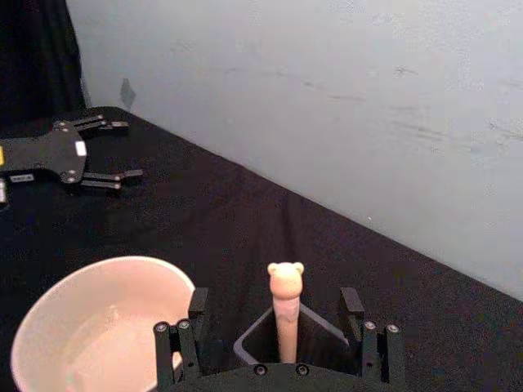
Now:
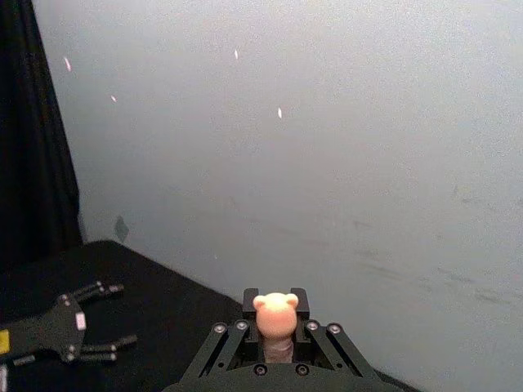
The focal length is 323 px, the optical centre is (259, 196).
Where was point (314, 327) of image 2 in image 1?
on the gripper
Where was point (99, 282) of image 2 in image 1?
[100, 116]
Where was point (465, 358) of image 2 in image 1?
[495, 228]
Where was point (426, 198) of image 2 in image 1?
[506, 29]
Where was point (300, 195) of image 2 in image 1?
[337, 37]
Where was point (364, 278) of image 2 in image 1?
[397, 141]
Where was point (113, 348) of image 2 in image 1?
[118, 178]
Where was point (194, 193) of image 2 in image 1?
[209, 42]
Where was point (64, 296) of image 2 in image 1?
[63, 123]
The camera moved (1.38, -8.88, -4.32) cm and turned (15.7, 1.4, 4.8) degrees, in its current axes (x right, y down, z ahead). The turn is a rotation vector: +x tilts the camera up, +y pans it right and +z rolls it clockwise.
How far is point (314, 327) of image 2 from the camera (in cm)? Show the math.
Match in image 1: it moves with the camera, so can't triangulate
Estimated depth ~ 13.5 cm
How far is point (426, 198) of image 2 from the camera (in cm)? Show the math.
Match in image 1: (506, 29)
Lens distortion: small
Without the rotation = (506, 29) rotated by (-15.7, -1.4, -4.8) degrees = (461, 114)
Parallax in y = 114 - 198 = -84 px
Pixels from centre = 114 - 196 = -82 px
Depth = (focal length * move down - pixels from centre * move ahead) / parallax = (323 * (-8.88) - (-82) * (-4.32)) / (-84) = (-2868.24 - 354.24) / (-84) = -3222.48 / (-84) = 38.4 cm
